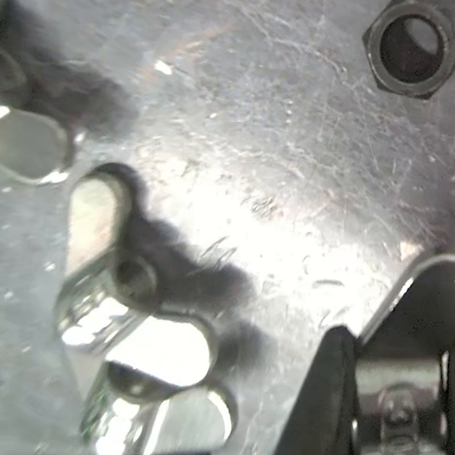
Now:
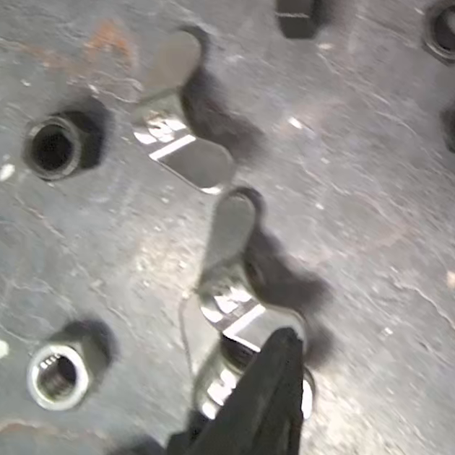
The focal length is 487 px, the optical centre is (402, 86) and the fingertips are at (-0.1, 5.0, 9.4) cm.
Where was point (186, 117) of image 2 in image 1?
out of view
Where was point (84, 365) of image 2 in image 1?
out of view
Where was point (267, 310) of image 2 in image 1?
[155, 319]
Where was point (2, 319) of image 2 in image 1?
out of view
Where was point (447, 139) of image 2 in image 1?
[375, 72]
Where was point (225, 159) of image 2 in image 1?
[56, 135]
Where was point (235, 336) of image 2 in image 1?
[118, 358]
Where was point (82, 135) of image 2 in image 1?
out of view
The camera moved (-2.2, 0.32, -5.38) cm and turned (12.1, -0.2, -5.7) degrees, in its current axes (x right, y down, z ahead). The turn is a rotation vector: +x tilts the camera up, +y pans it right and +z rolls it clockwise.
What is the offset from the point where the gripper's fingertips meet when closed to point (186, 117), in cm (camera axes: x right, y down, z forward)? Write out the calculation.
Same point in image 1: out of view, so can't triangulate
Depth by eye ≈ 16.2 cm
Right of the camera = (x − centre x) × depth ÷ focal length = (186 − 402) × 16.2 ÷ 487 = -7.2 cm
Down from the camera = (y − centre y) × depth ÷ focal length = (117 − 86) × 16.2 ÷ 487 = 1.0 cm
Offset = (right, down, depth) − fingertips = (-7.2, 1.0, 16.2) − (-0.1, 5.0, 9.4) = (-7.1, -4.0, 6.8) cm
Between the fingers? no
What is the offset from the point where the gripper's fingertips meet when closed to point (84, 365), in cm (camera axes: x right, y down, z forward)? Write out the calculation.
Same point in image 1: out of view, so can't triangulate
Depth by eye ≈ 16.4 cm
Right of the camera ≈ -10.7 cm
Down from the camera ≈ 8.8 cm
Offset = (right, down, depth) − fingertips = (-10.7, 8.8, 16.4) − (-0.1, 5.0, 9.4) = (-10.6, 3.8, 7.0) cm
Between the fingers? no
